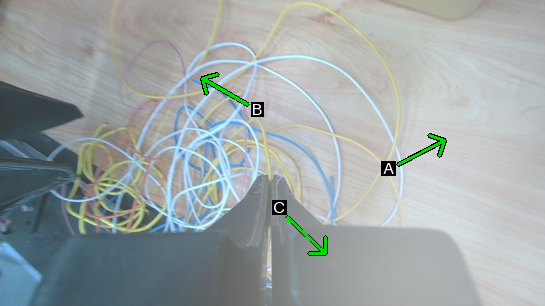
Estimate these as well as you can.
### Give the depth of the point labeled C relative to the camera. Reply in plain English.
Close to 3.2 cm.

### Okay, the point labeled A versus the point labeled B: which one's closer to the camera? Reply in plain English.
The point labeled A is nearer.

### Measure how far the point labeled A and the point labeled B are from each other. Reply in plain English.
Around 19.5 cm.

